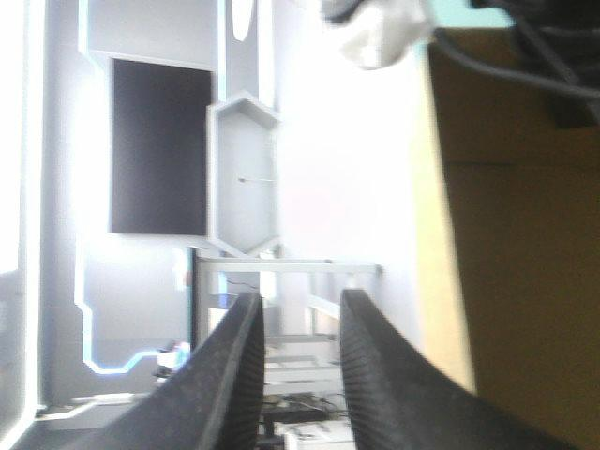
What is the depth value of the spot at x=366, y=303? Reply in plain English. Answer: Around 10.7 cm.
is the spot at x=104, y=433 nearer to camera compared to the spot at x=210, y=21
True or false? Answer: true
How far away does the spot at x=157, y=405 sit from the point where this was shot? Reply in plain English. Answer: Close to 7.1 cm.
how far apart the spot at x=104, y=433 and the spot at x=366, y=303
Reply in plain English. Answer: Best guess: 6.1 cm.
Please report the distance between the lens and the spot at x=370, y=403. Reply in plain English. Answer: About 8.0 cm from the camera.
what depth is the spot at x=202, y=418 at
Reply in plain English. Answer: The spot at x=202, y=418 sits about 6.6 cm away.
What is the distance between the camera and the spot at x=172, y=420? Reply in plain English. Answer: Depth: 6.6 cm.
